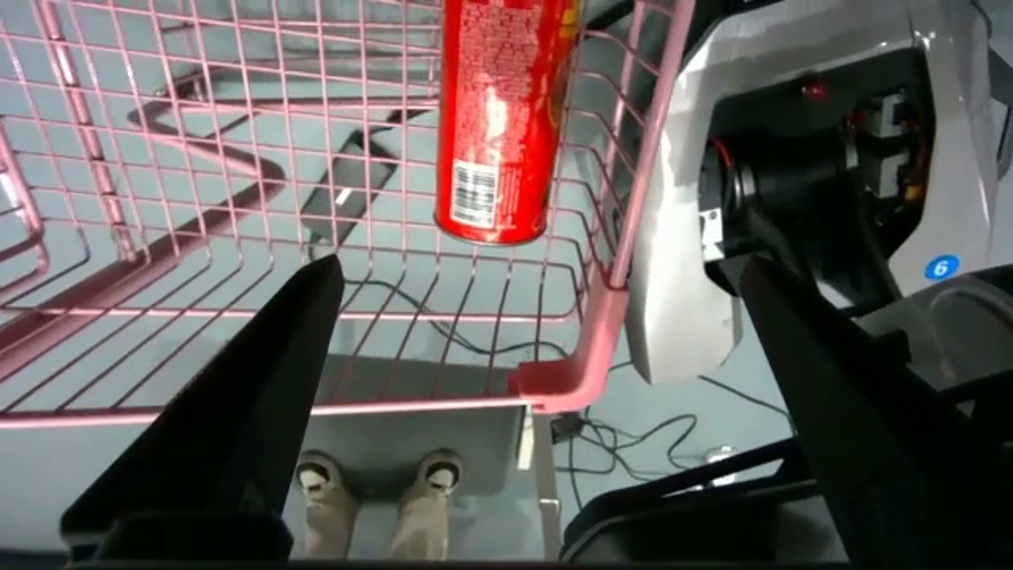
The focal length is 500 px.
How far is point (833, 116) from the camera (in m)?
0.679
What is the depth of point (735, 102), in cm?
66.6
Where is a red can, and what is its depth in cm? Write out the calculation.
Pixel: (499, 129)
Edge pixels: (440, 118), (560, 123)
Size in the image = sqrt((560 - 440)**2 + (123 - 118)**2) = 120 px
Real size ~ 5.9 cm
Depth = focal length * real size / size in the image = 500 * 5.9 / 120 = 24.6 cm
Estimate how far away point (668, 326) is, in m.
0.843
